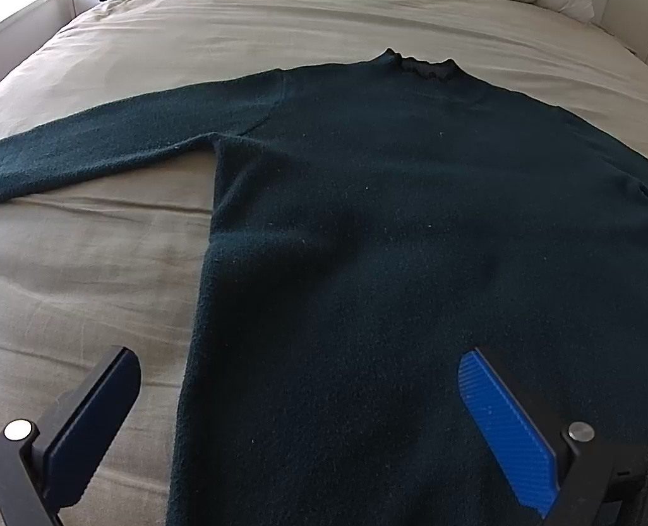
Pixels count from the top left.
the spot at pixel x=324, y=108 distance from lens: 0.394 meters.
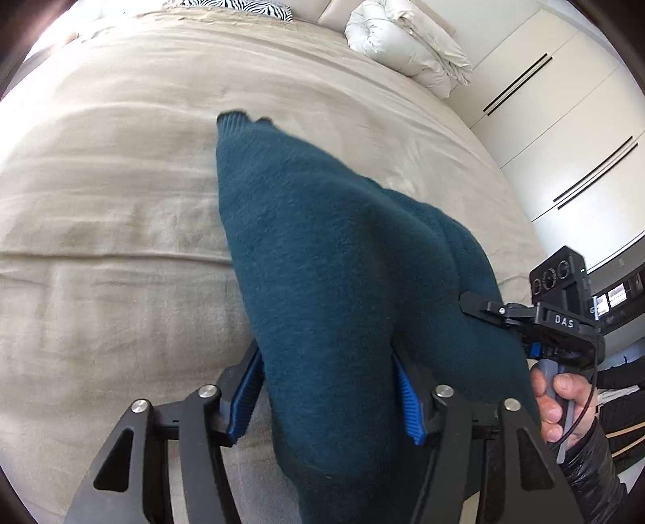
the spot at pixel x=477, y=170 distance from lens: 0.533 meters.
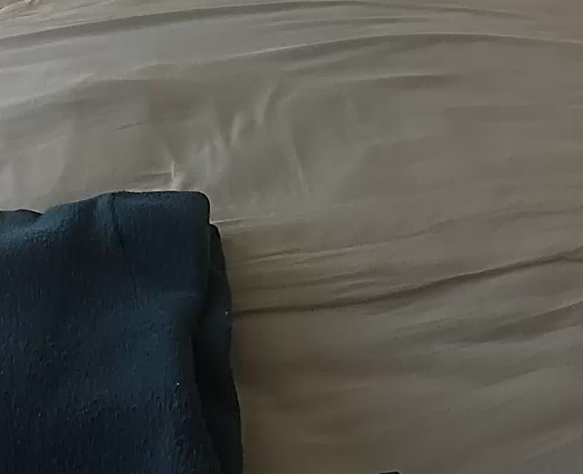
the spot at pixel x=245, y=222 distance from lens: 0.428 meters.
